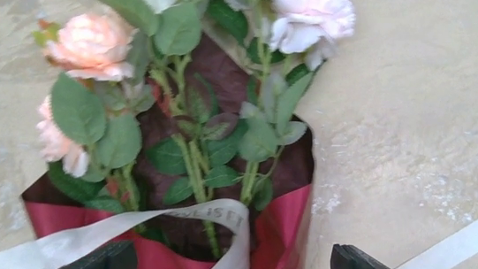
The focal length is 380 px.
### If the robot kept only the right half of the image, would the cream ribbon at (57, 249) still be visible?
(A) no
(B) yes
A

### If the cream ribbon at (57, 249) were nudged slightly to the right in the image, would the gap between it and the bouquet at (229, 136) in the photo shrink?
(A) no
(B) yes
B

